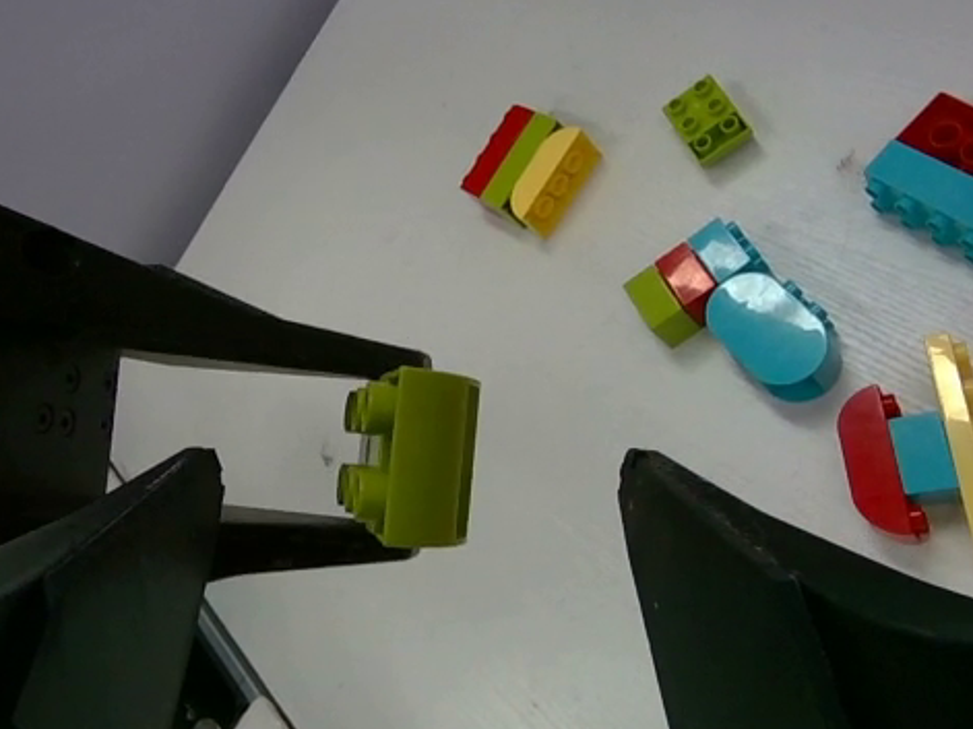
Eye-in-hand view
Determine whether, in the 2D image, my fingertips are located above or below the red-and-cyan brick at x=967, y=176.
The fingertips appear below the red-and-cyan brick at x=967, y=176 in the 2D image.
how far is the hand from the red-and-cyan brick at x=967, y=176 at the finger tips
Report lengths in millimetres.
I estimate 321 mm.
